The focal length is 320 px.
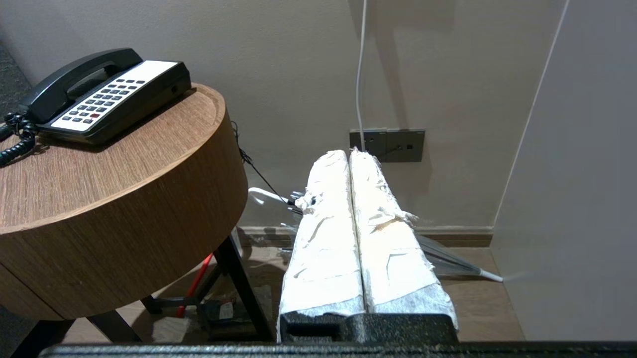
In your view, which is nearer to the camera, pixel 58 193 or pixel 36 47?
pixel 58 193

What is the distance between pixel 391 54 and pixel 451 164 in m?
0.315

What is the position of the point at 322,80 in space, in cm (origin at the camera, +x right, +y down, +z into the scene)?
(0.8, -21.4, 68.3)

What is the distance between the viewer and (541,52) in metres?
0.609

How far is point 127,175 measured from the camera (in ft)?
1.204

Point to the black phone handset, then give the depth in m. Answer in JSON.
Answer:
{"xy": [79, 79], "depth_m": 0.486}

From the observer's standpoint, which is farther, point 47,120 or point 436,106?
point 436,106

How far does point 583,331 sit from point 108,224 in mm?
721

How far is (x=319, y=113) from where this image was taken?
731mm

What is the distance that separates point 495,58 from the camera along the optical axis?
624 mm

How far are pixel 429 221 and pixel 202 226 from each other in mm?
679

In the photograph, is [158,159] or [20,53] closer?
[158,159]

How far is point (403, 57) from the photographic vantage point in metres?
0.637

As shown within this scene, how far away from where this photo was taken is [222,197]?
461 millimetres

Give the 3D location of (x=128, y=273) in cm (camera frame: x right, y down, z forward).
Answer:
(-22.6, 11.0, 37.9)

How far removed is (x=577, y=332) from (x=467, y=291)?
0.293m

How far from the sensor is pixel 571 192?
0.551 meters

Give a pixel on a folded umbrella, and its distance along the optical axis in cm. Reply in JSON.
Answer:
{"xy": [447, 261], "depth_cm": 84.9}

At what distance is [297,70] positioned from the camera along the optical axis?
2.210 ft
